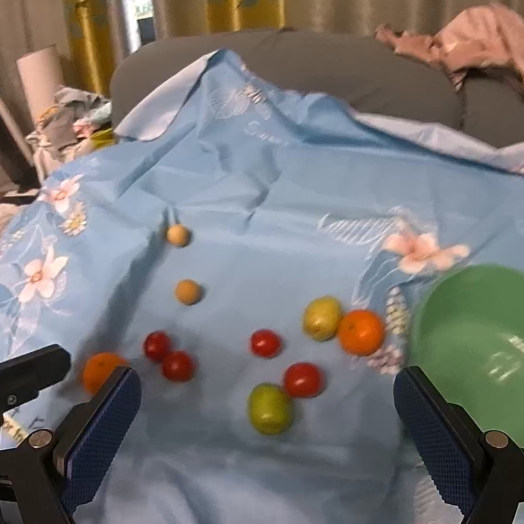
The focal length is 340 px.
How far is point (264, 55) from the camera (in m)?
0.555
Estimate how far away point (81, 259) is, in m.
0.393
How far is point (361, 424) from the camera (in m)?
0.233
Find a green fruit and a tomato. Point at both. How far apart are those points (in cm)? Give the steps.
Green fruit: pixel (271, 407), depth ~ 23.9 cm
Tomato: pixel (304, 379), depth ~ 25.9 cm
Gap in the image plane ~ 3.1 cm
Depth gap = 25.9 - 23.9 = 2.0 cm
Distance = sqrt(gap in the image plane**2 + depth gap**2) = sqrt(3.1**2 + 2.0**2) = 3.7 cm
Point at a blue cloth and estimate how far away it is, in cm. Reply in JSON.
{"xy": [298, 194], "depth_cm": 46.1}
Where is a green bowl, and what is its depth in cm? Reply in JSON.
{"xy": [499, 343], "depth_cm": 28.4}
